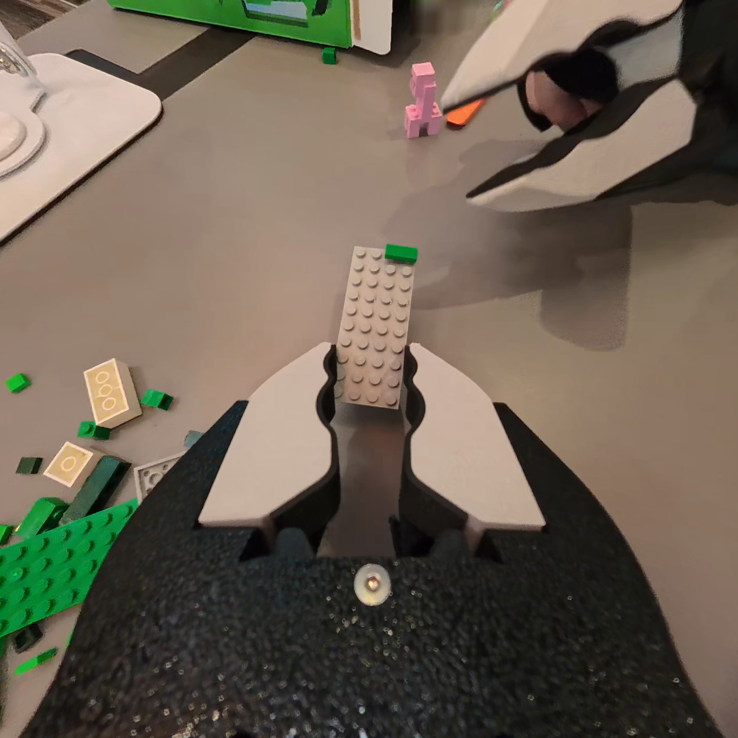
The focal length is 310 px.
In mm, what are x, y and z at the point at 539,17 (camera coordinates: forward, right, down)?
(100, 55, -113)

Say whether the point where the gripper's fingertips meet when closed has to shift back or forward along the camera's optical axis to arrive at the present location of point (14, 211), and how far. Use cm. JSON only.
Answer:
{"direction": "forward", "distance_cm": 6.8}

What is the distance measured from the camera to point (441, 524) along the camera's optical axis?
69 millimetres

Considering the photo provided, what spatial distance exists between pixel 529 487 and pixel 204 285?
20.2cm

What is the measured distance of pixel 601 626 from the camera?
0.048 meters

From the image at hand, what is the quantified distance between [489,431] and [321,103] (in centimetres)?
30.3

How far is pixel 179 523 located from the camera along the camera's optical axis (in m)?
0.062

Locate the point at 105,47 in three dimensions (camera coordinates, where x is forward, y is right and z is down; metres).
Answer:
(0.292, -0.249, -0.303)

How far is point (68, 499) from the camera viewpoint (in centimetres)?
15.0

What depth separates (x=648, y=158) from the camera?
0.422 feet

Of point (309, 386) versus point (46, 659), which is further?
point (46, 659)

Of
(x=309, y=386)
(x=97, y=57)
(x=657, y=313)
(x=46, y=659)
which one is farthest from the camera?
(x=97, y=57)

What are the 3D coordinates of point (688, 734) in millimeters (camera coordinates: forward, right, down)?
(39, 40, 46)

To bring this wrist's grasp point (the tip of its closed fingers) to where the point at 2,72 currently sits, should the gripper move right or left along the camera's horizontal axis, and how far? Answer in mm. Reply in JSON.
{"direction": "left", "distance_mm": 322}

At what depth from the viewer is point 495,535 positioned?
0.061m

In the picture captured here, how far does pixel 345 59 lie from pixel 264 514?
0.378 metres

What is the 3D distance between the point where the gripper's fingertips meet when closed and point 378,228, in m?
0.107

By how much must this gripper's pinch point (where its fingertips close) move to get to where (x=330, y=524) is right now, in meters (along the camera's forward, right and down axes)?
(0.000, -0.018, 0.081)

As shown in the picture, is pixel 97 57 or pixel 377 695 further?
pixel 97 57

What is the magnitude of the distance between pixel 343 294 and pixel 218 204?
11.8cm

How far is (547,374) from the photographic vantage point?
16.9 cm

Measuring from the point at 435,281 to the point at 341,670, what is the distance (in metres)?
0.184

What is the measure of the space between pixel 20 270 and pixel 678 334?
0.404m

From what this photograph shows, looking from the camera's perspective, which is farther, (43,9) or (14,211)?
(43,9)

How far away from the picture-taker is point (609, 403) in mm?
162

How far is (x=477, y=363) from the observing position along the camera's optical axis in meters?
0.172

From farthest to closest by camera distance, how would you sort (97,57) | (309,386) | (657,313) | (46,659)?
1. (97,57)
2. (657,313)
3. (46,659)
4. (309,386)
